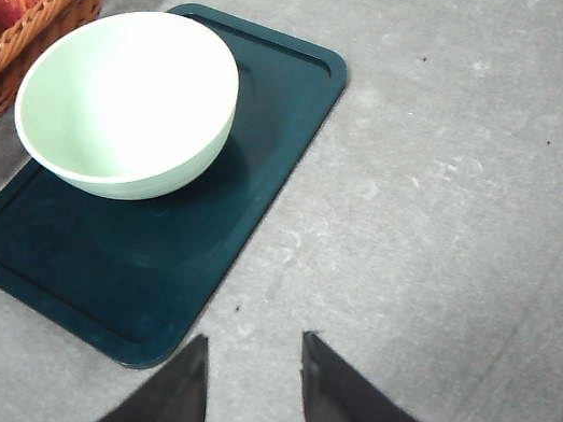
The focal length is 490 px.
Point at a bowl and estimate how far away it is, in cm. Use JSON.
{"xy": [126, 104], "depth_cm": 34.3}
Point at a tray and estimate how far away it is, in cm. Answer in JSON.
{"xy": [123, 273], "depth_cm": 30.0}
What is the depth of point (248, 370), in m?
0.274
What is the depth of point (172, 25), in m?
0.322
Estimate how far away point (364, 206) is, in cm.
31.7
